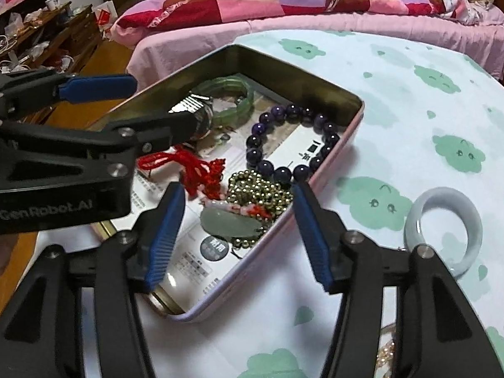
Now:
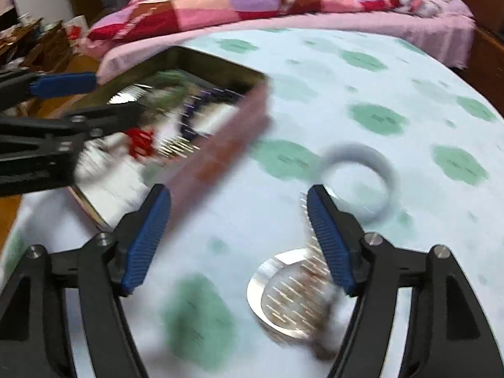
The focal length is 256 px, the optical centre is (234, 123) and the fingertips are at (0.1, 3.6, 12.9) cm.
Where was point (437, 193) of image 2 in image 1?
out of view
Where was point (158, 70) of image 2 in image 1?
[216, 75]
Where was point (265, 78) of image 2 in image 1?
[356, 101]
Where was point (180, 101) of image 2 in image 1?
[245, 117]
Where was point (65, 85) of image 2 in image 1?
[100, 89]
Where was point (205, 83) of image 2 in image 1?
[273, 96]
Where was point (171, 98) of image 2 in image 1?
[234, 112]
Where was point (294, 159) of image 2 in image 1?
[383, 203]
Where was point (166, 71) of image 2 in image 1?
[225, 76]
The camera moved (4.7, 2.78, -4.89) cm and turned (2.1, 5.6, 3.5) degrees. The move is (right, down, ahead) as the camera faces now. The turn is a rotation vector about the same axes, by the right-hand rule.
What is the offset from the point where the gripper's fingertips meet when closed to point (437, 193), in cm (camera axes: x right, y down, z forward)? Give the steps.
In image 1: out of view, so can't triangulate
Depth ~ 16.4 cm
Right of the camera ~ 17.6 cm
Down from the camera ~ 6.1 cm
Offset = (right, down, depth) - fingertips = (17.6, 6.1, 16.4) - (0.1, 3.6, 12.9) = (17.5, 2.5, 3.5) cm
If I closed now, would that point be between the fingertips? no
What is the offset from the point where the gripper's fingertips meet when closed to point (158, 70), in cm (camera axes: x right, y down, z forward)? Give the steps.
In image 1: (216, 75)
Lens distortion: too large to triangulate
Depth ~ 30.6 cm
Right of the camera ~ -9.5 cm
Down from the camera ~ -6.6 cm
Offset = (right, down, depth) - fingertips = (-9.5, -6.6, 30.6) - (0.1, 3.6, 12.9) = (-9.6, -10.2, 17.7) cm
If I closed now, would that point be between the fingertips? no
